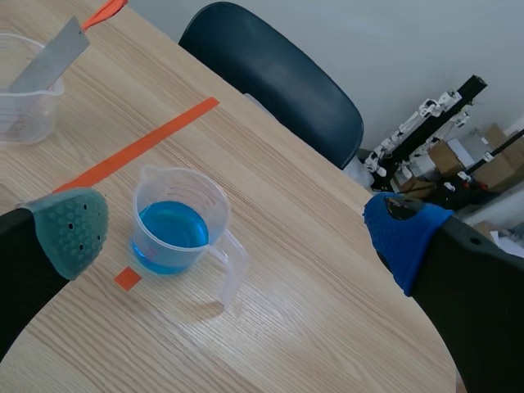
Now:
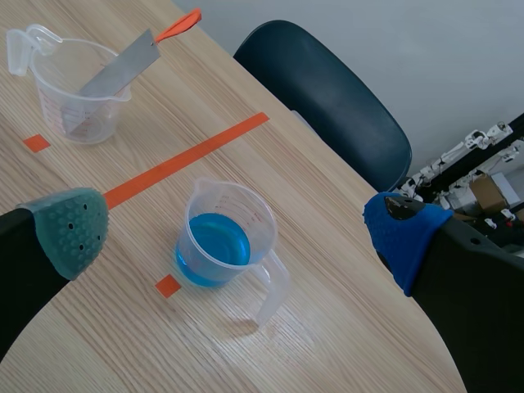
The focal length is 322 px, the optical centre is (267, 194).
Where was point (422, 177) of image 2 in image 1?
[383, 149]
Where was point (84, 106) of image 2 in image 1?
[12, 103]
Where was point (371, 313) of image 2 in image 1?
[335, 281]
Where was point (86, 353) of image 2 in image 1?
[45, 355]
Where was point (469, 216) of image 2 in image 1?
[430, 182]
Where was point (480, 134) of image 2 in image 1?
[432, 103]
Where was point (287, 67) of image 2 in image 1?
[234, 49]
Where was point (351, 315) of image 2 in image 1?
[316, 285]
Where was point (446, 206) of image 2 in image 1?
[409, 175]
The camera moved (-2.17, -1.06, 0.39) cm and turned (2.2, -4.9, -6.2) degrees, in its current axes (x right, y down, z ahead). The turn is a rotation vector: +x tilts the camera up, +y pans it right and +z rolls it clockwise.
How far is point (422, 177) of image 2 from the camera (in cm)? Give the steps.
In image 1: (383, 149)
Lens distortion: small
Corrected for the turn = (383, 149) rotated by (-2.2, 4.9, 6.2) degrees = (418, 175)
Parallax in x = 418 − 422 = -4 px, too small to triangulate
Depth by eye ≈ 172.1 cm
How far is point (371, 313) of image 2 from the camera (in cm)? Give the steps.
In image 1: (335, 281)
Lens distortion: small
Corrected for the turn = (335, 281) rotated by (-2.2, 4.9, 6.2) degrees = (354, 305)
Parallax in x = 354 − 371 = -17 px
Pixels from centre = 354 − 267 = 87 px
Depth = (focal length × move right − pixels from centre × move ahead) / parallax = (322 × (-2.17) − 87 × 0.39) / (-17) = (-698.74 − 33.93) / (-17) = -732.67 / (-17) = 43.1 cm
